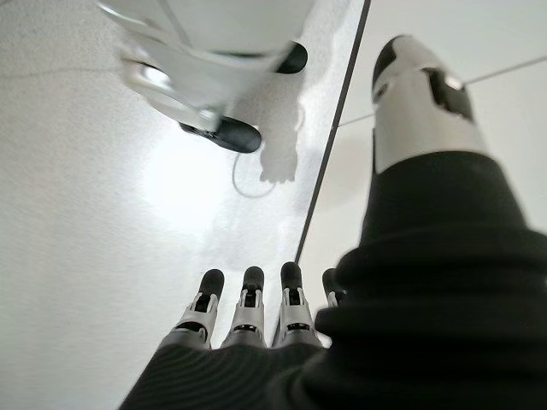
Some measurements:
1. So which is further, the spot at pixel [270, 291] or the spot at pixel [114, 55]?
The spot at pixel [270, 291]
2. Could you estimate how far the spot at pixel [316, 284] is from the camera?
47.2 cm
3. Report the depth value at the spot at pixel [302, 38].
56.1 cm
4. How much more depth does the spot at pixel [225, 316] have than the spot at pixel [298, 66]?
9.5 cm
5. depth from camera for the spot at pixel [351, 55]
57.1 cm
6. Let me check the distance from the spot at pixel [316, 284] to the spot at pixel [351, 55].
48.4 cm
